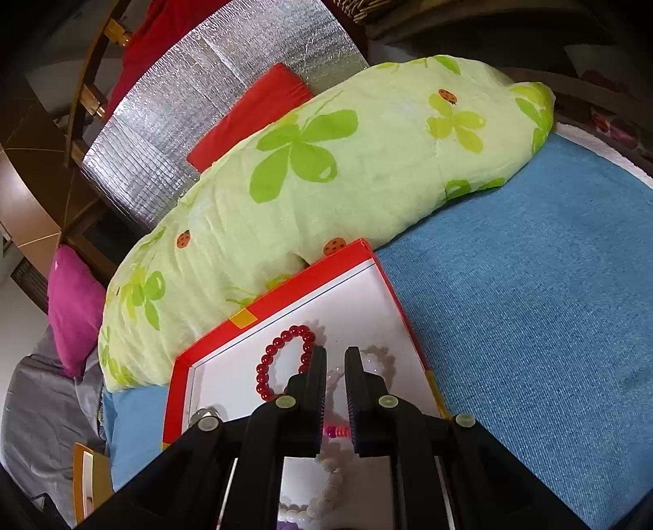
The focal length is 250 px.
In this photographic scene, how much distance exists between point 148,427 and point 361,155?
0.460 m

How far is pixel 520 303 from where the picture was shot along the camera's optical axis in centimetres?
12.3

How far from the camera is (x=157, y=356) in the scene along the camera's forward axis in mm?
255

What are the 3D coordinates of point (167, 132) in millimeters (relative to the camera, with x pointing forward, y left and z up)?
(555, 517, 491)

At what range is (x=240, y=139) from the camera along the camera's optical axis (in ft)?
1.858

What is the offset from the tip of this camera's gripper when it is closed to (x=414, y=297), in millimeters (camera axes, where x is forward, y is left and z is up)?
(43, -59, 30)

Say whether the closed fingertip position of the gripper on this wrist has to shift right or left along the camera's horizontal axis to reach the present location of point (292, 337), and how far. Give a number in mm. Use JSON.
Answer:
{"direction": "left", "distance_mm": 33}

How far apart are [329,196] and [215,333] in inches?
7.08

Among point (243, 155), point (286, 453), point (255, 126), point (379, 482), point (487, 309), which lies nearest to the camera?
point (286, 453)

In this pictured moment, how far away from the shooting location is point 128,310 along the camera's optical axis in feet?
0.822

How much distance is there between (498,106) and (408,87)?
0.093 meters

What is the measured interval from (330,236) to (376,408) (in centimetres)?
13.6

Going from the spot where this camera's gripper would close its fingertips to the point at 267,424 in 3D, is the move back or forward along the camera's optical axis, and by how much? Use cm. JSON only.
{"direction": "back", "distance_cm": 6.3}

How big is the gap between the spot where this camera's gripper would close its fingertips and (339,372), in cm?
4.0

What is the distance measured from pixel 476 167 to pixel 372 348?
0.163 m

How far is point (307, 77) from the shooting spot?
0.522 meters

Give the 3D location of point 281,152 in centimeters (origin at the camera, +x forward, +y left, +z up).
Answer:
(17.7, 3.9, 10.8)

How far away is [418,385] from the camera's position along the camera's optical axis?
0.130 m

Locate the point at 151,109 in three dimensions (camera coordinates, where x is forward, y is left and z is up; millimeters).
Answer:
(475, 557, 556)

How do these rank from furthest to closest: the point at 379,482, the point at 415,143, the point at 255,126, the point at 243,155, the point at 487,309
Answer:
1. the point at 255,126
2. the point at 243,155
3. the point at 415,143
4. the point at 487,309
5. the point at 379,482

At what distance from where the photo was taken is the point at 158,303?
0.223 m

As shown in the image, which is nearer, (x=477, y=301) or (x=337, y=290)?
(x=477, y=301)

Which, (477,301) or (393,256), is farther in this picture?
(393,256)

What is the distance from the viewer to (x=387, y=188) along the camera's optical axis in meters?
0.170

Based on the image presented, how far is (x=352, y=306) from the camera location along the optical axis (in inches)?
7.50

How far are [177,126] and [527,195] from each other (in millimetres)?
869

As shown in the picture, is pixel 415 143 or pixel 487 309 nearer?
pixel 487 309
